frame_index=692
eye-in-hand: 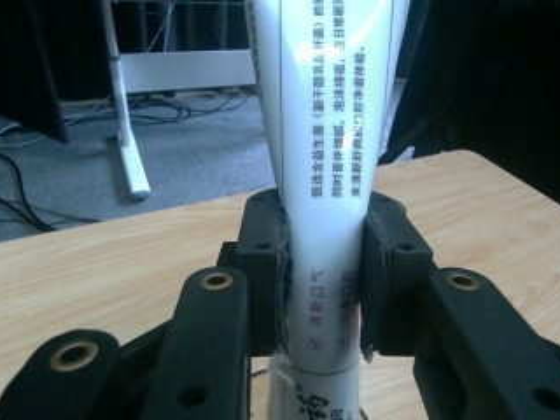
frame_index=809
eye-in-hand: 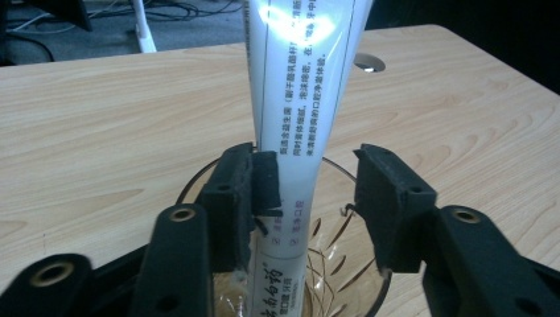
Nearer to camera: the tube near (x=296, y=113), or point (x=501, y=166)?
The tube near (x=296, y=113) sits closer.
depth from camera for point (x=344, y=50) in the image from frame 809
Estimated at 8.4 cm.
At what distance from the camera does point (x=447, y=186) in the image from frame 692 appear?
Approximately 54.0 cm.
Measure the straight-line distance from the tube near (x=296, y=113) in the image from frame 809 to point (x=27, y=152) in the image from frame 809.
Approximately 24.5 cm.
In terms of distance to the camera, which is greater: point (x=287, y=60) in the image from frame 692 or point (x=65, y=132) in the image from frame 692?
Point (x=65, y=132) in the image from frame 692 is the more distant one.
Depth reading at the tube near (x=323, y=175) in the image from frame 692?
Maybe 8.8 cm.
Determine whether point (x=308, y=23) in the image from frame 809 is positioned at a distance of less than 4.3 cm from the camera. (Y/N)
N
